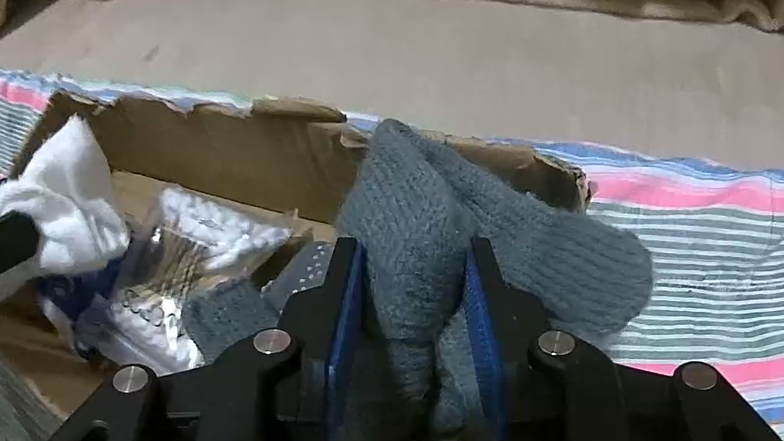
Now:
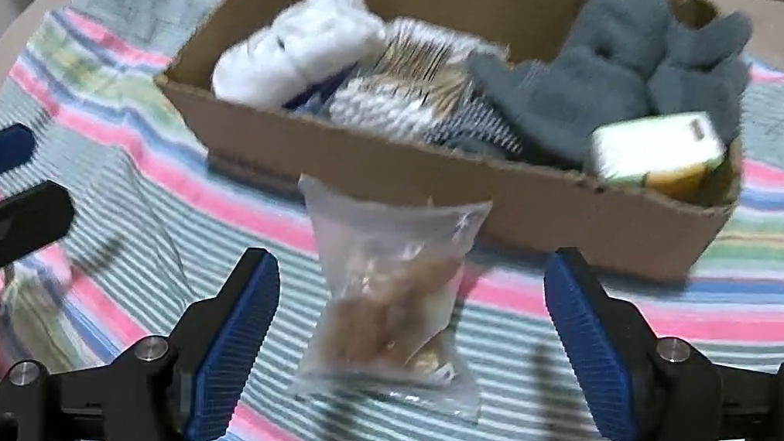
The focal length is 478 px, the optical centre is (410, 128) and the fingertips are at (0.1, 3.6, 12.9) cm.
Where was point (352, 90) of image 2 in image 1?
[119, 300]
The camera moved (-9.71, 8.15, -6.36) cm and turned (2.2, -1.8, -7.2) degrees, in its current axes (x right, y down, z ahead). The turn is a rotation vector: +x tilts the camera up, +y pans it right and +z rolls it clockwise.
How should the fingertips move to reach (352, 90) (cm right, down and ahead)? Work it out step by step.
In image 1: (119, 300)
Lens distortion: too large to triangulate
Depth ≈ 23.0 cm
Right of the camera = (x − centre x) × depth / focal length = (352 − 410) × 23.0 / 478 = -2.8 cm
Down from the camera = (y − centre y) × depth / focal length = (90 − 128) × 23.0 / 478 = -1.8 cm
Offset = (right, down, depth) − fingertips = (-2.8, -1.8, 23.0) − (0.1, 3.6, 12.9) = (-2.9, -5.4, 10.1) cm
Would closing now pinch that exact spot? no
